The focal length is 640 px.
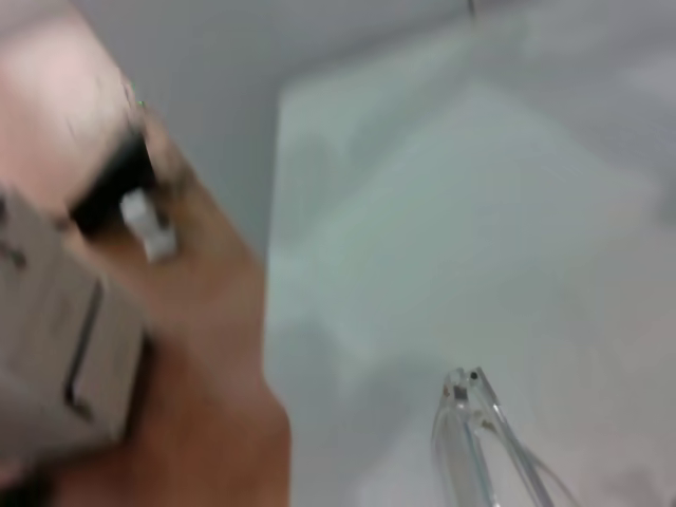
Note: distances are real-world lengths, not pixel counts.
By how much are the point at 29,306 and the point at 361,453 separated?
85.6 cm

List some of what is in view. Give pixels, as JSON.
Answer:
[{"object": "glasses", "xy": [465, 424]}]

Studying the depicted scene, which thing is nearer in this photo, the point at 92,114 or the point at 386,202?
the point at 386,202

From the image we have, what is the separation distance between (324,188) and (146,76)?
0.295 metres

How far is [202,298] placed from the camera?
56.05 inches

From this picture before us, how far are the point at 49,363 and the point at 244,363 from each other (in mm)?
348

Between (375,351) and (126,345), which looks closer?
(375,351)

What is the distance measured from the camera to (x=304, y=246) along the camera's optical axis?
512 mm

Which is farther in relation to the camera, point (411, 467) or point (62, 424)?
point (62, 424)

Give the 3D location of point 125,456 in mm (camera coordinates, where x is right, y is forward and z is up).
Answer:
(-409, 1200, -375)

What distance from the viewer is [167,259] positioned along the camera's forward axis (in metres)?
1.565

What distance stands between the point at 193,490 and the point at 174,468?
0.218 ft

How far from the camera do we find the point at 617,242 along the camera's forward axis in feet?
1.346

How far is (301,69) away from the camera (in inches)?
28.95

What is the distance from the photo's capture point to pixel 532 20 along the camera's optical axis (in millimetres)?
633

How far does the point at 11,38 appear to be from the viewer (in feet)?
10.073

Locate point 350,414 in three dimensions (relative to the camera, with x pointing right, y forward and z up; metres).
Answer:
(0.003, 0.385, -0.096)

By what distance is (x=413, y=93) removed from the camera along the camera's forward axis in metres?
0.613
